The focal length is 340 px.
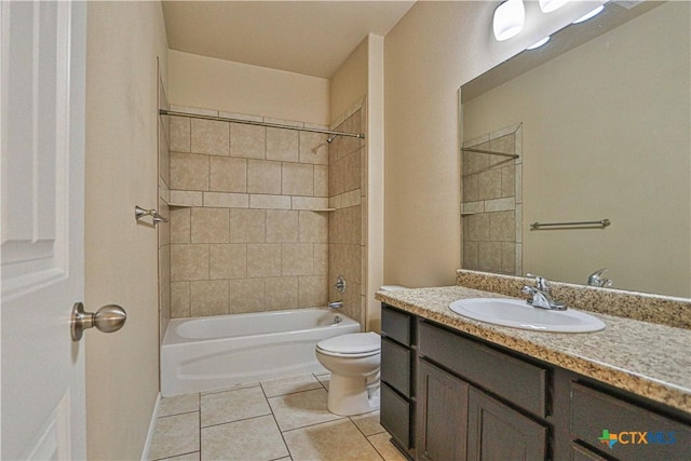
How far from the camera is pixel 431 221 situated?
2193 mm

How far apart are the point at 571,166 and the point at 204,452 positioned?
7.11 ft

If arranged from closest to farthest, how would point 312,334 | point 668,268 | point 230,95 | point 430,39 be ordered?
point 668,268, point 430,39, point 312,334, point 230,95

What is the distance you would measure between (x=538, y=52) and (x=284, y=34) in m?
1.94

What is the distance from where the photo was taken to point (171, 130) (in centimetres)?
294

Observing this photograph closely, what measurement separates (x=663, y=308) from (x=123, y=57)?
6.79 ft

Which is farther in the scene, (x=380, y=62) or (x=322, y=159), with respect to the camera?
(x=322, y=159)

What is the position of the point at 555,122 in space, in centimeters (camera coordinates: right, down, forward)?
(92, -48, 150)

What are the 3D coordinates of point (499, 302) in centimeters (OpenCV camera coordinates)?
(68, 32, 150)

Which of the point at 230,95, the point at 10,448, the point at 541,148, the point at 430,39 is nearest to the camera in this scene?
the point at 10,448

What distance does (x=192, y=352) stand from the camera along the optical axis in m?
2.36

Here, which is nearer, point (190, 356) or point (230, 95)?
point (190, 356)

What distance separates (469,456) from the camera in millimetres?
1190

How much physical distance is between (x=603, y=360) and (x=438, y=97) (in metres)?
1.75

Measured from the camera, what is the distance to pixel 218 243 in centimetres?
311

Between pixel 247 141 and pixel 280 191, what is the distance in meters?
0.55

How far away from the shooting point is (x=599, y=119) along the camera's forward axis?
4.36ft

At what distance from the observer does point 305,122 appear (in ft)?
11.3

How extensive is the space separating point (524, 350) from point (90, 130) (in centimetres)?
133

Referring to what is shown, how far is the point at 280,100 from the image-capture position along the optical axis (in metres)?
3.35

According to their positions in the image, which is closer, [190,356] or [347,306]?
[190,356]

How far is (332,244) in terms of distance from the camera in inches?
134

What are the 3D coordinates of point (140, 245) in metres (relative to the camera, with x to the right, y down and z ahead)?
(-0.96, 0.07, 1.60)
